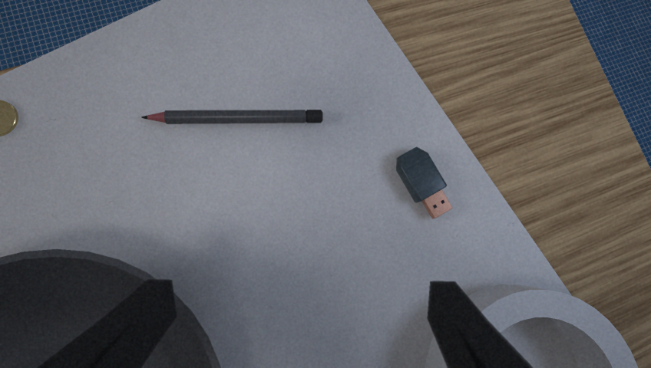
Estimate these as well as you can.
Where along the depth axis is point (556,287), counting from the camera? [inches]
The depth is 8.0in.
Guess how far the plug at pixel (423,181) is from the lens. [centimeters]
I'd estimate 19.5cm.
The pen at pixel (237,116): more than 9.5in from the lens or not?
No
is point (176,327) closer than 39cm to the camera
Yes
